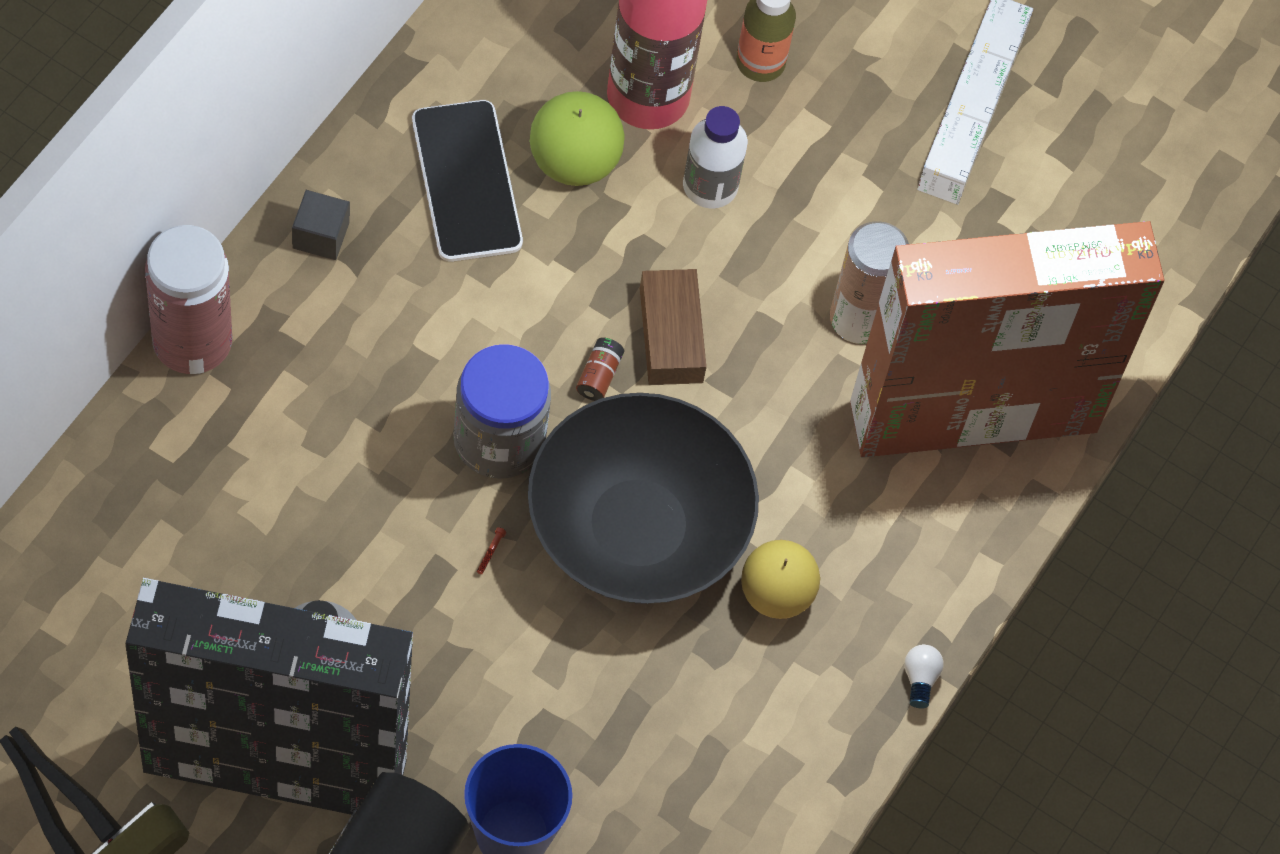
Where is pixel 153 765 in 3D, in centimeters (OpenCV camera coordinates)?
(-39.5, 27.5, 287.9)

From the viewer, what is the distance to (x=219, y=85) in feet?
9.50

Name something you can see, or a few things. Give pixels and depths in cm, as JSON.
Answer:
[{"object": "jar", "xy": [189, 299], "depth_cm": 294.0}]

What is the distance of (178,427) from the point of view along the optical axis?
303.8 centimetres

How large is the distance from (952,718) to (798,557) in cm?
90.7

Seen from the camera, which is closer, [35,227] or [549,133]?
[35,227]

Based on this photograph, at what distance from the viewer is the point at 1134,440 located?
13.083 feet

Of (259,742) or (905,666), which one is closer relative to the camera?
(259,742)

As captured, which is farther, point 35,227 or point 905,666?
point 905,666

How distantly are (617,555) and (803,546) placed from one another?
16.1 cm

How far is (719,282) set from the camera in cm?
314.0

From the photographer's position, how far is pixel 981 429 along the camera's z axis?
3.06 meters

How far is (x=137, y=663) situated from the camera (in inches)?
105.62

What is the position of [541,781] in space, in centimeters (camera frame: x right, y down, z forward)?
(-8.0, 28.7, 286.8)

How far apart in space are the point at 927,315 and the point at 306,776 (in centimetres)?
61.9

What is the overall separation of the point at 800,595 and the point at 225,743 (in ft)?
1.64

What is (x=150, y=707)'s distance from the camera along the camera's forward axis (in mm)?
2762

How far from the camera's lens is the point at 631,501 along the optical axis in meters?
3.04
